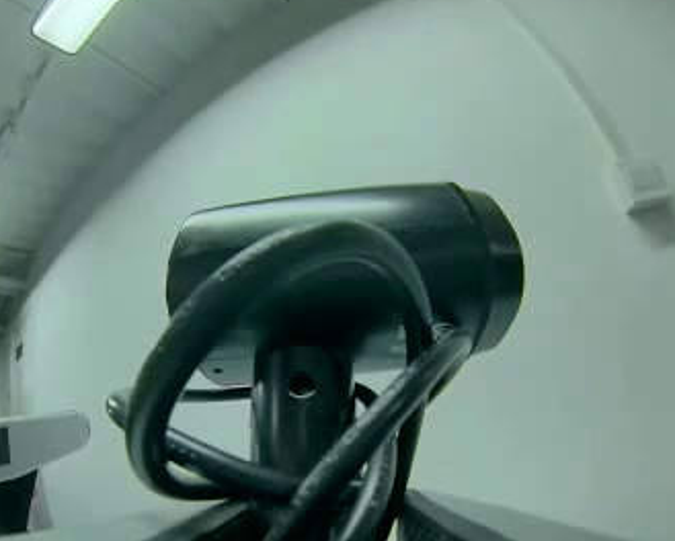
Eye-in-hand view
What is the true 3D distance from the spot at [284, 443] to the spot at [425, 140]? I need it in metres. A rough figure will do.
About 0.69 m.
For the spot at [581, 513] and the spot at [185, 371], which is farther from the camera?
The spot at [581, 513].
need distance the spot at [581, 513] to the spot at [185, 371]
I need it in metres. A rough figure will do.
About 0.64 m.
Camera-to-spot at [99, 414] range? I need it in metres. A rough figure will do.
About 1.03 m.
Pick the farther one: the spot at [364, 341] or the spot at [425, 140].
The spot at [425, 140].
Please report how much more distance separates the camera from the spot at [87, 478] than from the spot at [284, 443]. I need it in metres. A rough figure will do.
About 0.93 m.
